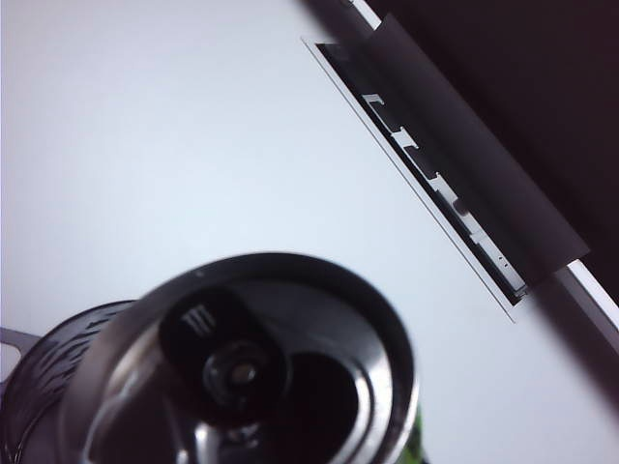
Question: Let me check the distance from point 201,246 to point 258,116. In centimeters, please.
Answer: 16 centimeters

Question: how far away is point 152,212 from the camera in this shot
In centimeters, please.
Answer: 30 centimeters

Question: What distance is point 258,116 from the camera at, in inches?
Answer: 16 inches

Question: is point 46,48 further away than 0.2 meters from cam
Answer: yes

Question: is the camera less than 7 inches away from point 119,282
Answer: no

